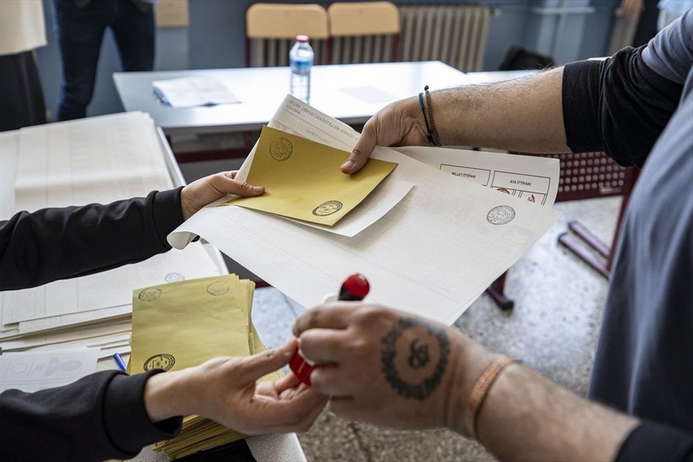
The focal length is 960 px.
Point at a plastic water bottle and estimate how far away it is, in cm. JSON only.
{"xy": [301, 67], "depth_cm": 318.4}
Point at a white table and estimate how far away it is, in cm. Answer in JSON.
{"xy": [273, 86], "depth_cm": 332.7}
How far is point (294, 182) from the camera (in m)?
1.84
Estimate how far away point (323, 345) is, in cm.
140.2
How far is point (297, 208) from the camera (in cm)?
176.0
